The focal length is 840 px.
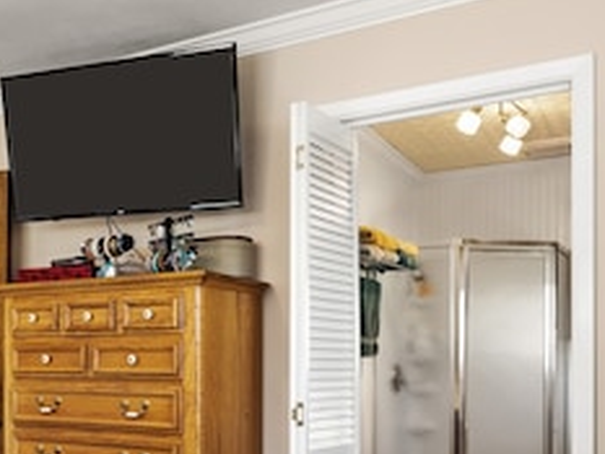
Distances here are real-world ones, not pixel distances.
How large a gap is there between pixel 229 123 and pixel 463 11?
33.2 inches

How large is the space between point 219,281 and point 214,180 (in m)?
0.41

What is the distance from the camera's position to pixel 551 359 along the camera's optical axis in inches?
204

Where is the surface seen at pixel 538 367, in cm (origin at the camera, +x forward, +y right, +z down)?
(517, 135, 84)

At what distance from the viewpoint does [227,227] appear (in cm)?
332

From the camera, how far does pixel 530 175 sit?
561 centimetres

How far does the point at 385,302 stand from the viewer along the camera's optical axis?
17.3ft

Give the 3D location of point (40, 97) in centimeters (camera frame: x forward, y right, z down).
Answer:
(329, -104, -51)

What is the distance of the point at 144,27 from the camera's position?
324 cm

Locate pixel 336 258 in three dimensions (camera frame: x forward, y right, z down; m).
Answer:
(3.16, 0.11, 0.12)

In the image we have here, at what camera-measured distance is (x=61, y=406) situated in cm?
288

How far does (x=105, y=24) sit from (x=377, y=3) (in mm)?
981

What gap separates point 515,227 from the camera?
5608 mm

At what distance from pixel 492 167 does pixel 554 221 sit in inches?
20.1

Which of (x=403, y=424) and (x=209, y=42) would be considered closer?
(x=209, y=42)

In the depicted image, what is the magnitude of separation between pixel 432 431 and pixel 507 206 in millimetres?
1515

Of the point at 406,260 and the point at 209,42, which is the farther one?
the point at 406,260

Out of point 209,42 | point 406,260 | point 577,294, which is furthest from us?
point 406,260

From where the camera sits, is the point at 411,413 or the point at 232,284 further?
the point at 411,413

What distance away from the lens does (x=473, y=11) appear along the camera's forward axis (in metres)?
3.04

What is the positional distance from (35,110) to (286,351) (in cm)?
138

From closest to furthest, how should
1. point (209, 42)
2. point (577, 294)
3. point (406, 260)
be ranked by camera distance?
point (577, 294) < point (209, 42) < point (406, 260)

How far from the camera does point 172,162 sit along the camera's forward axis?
10.3 feet
